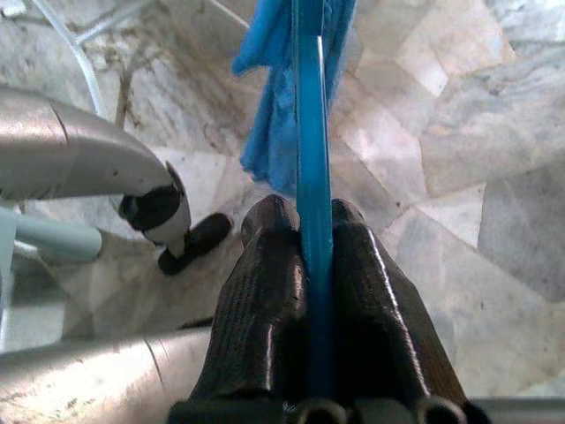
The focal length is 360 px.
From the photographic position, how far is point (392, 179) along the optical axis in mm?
842

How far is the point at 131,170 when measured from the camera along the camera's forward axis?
38.6 cm

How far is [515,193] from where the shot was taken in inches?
32.61

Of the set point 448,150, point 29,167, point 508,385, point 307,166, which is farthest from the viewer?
point 448,150

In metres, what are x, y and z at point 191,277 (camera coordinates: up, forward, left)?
(-0.154, 0.779, 0.196)

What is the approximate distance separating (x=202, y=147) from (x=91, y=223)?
314mm

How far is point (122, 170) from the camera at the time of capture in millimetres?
374

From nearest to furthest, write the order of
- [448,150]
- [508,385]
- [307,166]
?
1. [307,166]
2. [508,385]
3. [448,150]

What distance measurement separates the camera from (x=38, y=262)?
32.79 inches

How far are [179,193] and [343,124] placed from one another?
1.694ft

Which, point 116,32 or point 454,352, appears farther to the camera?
point 116,32

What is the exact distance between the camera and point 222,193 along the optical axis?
844mm

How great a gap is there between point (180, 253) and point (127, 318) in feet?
0.64

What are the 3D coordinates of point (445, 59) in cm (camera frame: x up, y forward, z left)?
(38.3, 93.7, -42.7)

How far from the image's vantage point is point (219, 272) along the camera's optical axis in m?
0.78

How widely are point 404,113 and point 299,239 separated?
2.966 ft

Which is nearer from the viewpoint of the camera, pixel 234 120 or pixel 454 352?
pixel 454 352

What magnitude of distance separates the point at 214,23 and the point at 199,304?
0.75 meters

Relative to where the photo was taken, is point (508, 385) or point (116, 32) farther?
point (116, 32)

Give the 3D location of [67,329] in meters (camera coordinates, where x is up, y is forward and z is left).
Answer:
(-0.269, 0.788, 0.470)

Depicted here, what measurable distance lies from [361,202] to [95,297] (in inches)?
24.79

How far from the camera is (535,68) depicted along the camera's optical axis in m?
0.92

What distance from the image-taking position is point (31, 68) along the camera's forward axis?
1.00 m
